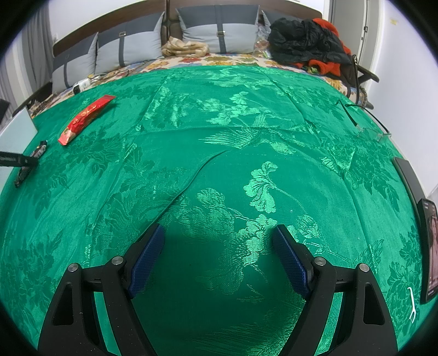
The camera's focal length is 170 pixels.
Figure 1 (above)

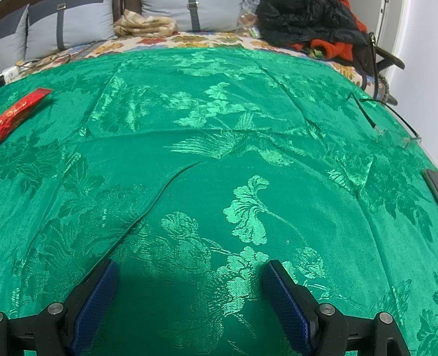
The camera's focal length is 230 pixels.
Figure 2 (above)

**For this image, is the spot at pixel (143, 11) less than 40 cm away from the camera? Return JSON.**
{"result": false}

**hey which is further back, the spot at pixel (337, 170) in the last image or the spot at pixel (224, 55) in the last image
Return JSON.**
{"result": "spot at pixel (224, 55) in the last image"}

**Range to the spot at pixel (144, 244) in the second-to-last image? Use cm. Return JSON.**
{"result_cm": 8.5}

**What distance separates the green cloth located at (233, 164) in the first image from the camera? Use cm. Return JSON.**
{"result_cm": 16.1}

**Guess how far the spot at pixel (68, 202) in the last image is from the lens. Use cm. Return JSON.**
{"result_cm": 13.5}

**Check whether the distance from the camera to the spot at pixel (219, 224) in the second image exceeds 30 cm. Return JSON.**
{"result": false}

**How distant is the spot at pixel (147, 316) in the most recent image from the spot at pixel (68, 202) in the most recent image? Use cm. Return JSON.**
{"result_cm": 10.0}

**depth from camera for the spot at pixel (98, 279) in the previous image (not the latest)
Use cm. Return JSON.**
{"result_cm": 5.7}

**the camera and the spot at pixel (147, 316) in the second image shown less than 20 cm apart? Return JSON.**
{"result": true}

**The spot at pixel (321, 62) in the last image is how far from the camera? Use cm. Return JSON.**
{"result_cm": 79.9}

